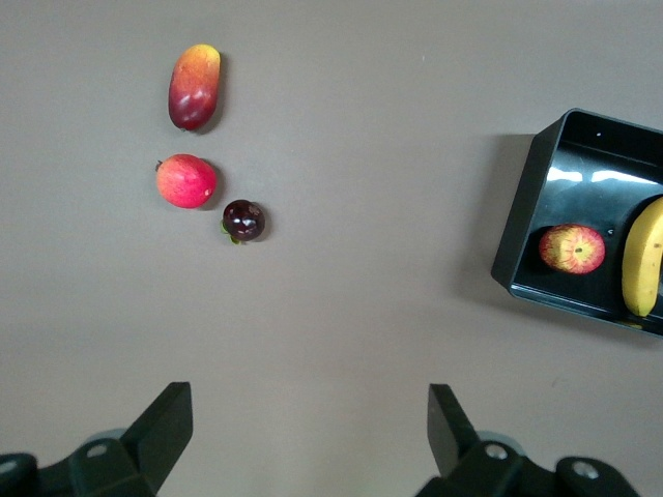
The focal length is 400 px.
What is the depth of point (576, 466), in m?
0.096
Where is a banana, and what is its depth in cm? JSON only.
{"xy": [641, 260], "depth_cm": 54.9}
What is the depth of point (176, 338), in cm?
64.2
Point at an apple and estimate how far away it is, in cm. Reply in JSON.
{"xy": [572, 249], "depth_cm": 53.1}
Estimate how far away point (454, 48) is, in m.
0.576
